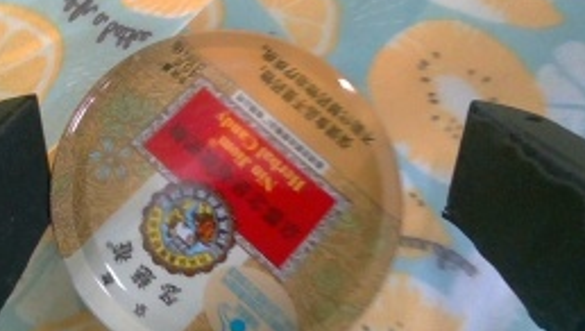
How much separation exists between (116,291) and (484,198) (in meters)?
0.066

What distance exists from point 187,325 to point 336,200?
3.8 centimetres

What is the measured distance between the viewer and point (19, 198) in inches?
2.96

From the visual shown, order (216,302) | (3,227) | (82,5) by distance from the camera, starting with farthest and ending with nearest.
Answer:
(82,5) → (216,302) → (3,227)

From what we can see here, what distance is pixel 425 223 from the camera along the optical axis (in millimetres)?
127

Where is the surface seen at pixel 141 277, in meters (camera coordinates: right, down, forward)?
(-0.029, 0.021, 0.090)

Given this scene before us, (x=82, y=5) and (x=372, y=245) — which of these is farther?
(x=82, y=5)

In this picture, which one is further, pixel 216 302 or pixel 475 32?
pixel 475 32

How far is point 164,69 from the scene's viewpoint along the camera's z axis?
10.4cm

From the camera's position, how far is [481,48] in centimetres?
14.7

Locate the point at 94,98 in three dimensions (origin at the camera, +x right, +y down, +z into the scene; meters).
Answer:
(-0.042, -0.014, 0.100)

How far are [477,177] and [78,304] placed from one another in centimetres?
8.6

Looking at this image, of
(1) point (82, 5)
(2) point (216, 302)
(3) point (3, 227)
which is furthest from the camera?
(1) point (82, 5)

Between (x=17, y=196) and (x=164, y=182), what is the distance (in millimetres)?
29

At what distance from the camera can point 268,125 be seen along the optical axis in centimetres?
10.3

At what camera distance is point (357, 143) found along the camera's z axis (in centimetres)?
10.5

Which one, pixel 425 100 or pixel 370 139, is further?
pixel 425 100

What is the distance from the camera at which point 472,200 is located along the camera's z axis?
0.088 m

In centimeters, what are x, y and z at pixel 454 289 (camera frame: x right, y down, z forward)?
(3.8, 2.9, 12.4)

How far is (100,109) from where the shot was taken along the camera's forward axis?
9.9 centimetres

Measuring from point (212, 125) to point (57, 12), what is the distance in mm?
64

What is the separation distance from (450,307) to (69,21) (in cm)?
12.1

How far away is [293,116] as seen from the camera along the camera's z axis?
104mm
